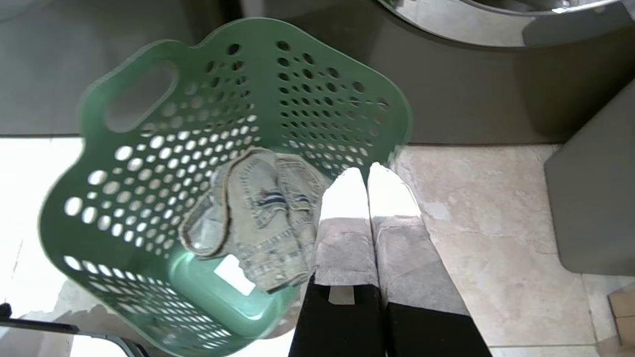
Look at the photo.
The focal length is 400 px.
Q: Depth of the spot at pixel (471, 262) from the viewer? Report lengths in centimetres.
A: About 69.8 cm.
Q: Out of the spot at pixel (59, 16) and the spot at pixel (21, 242), which one is the farther away?
A: The spot at pixel (21, 242).
Q: How far into the scene is the spot at pixel (250, 222), counting from the camera? Report lengths in centimetres.
A: About 62.4 cm.
Q: Please report the distance between the lens and the spot at pixel (630, 119). Report lengths in centimetres.
A: About 54.0 cm.
Q: Which one's nearer, the spot at pixel (82, 191) or the spot at pixel (152, 253)?
A: The spot at pixel (82, 191).
Q: What distance separates the spot at pixel (250, 222) from the spot at pixel (152, 253)? Report lengths in centimetres.
A: About 15.7 cm.
